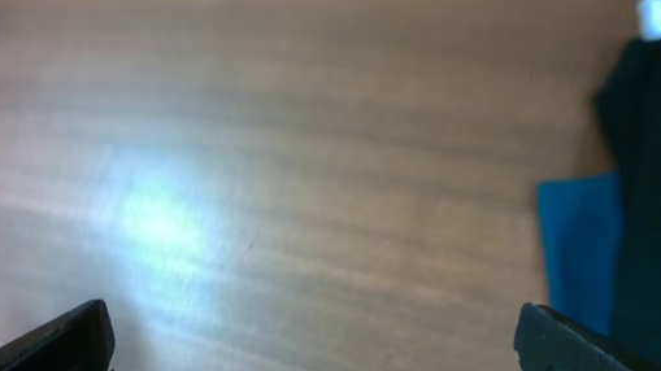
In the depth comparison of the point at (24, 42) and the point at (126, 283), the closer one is the point at (126, 283).
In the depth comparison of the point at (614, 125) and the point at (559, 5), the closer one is the point at (614, 125).
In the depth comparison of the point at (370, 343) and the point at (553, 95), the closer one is the point at (370, 343).
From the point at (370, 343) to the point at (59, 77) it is fifty-five centimetres.
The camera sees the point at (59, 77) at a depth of fifty-seven centimetres.
